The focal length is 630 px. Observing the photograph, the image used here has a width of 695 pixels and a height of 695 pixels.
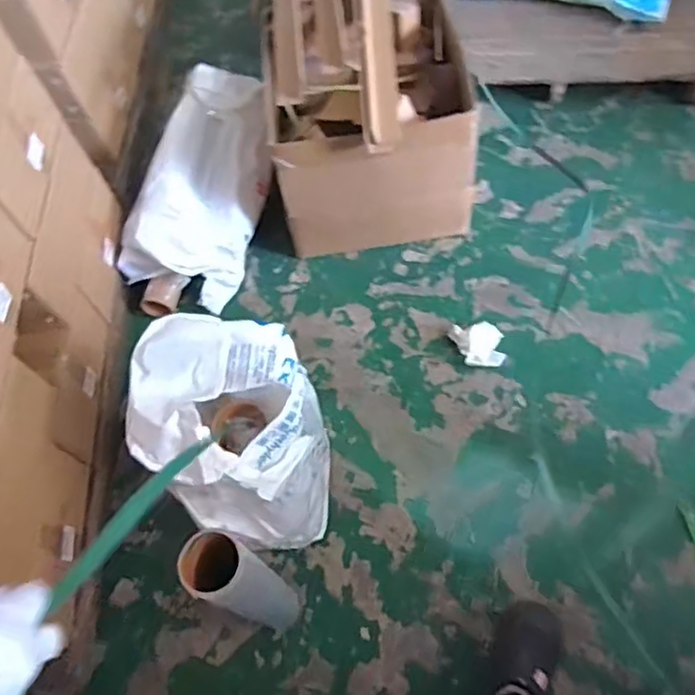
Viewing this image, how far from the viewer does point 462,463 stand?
1353mm

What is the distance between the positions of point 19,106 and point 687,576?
155.9cm

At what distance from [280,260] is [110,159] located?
541 mm

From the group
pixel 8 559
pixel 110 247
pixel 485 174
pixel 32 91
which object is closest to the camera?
pixel 8 559

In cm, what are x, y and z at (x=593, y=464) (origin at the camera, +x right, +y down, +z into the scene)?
(51.7, 24.5, 132.5)

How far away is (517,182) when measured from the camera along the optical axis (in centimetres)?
168.3

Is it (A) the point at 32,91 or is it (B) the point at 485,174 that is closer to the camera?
(A) the point at 32,91

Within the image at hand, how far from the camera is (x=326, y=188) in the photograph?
1388 millimetres

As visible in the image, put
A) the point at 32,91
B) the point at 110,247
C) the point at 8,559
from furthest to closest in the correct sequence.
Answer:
the point at 110,247 → the point at 32,91 → the point at 8,559

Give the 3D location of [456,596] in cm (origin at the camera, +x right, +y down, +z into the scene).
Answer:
(21.4, 48.8, 123.7)

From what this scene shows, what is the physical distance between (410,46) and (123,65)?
0.770m

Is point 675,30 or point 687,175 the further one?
point 675,30

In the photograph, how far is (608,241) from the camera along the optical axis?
1.572m

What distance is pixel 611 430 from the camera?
1360 mm

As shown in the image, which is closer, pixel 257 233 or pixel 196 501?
pixel 196 501

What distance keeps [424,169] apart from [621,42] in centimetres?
78.3

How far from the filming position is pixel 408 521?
1305 mm

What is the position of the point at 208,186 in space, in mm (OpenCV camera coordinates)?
(-334, -389, 1521)

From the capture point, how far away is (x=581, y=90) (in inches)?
69.59

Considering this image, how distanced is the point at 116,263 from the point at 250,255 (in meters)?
0.324

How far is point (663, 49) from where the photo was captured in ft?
5.899

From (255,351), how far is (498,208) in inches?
38.21

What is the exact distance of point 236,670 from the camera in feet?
3.894
